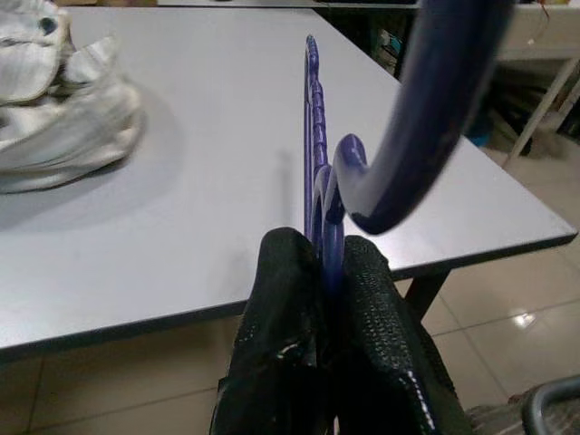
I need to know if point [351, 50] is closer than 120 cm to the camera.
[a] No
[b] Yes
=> [b] Yes
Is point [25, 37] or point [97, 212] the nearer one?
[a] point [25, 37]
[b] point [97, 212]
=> [b] point [97, 212]
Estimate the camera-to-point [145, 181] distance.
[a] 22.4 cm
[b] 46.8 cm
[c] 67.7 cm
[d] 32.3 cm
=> [d] 32.3 cm
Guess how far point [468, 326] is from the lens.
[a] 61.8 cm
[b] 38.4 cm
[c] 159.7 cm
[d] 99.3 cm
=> [d] 99.3 cm
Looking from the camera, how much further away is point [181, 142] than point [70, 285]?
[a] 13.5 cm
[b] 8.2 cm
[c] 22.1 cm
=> [a] 13.5 cm
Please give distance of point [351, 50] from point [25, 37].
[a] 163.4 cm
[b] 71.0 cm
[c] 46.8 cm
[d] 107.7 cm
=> [c] 46.8 cm
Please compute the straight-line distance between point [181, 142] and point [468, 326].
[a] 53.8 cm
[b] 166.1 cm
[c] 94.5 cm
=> [c] 94.5 cm
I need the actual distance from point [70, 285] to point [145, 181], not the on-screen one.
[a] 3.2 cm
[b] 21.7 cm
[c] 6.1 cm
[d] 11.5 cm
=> [d] 11.5 cm
